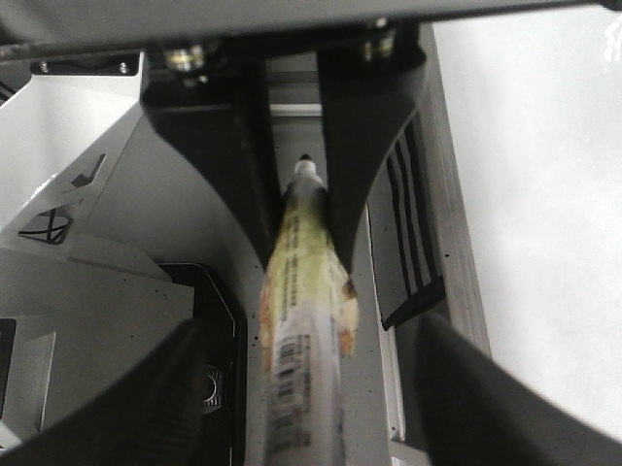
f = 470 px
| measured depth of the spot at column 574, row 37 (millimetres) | 265 |
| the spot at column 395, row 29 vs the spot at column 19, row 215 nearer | spot at column 395, row 29 |
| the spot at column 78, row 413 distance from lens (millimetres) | 75 |
